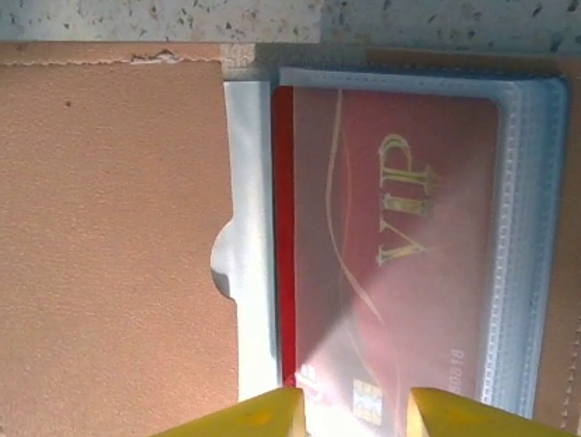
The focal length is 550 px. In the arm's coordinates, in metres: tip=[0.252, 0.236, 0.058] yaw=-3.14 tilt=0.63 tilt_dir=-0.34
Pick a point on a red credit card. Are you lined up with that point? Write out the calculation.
Red credit card: pixel (388, 248)
Spot straight below the gripper: (442, 336)
Gap right in the image ≈ -0.013 m
Gap up in the image ≈ 0.018 m
Image right, in the arm's axes = (cos(yaw), sin(yaw)) = (cos(-3.14), sin(-3.14)) = (-1.000, -0.002)
Image up, in the arm's axes = (-sin(yaw), cos(yaw)) = (0.002, -1.000)
Move = gap right * image right + gap up * image up = -0.013 * (-1.000, -0.002) + 0.018 * (0.002, -1.000) = (0.013, -0.018) m
Goal = tip + move = (0.252, 0.236) + (0.013, -0.018) = (0.265, 0.218) m
Length of the move = sqrt(0.013^2 + (-0.018)^2) = 0.022 m
Lined up (within 0.02 m)? 0.022 >= 0.02, so no
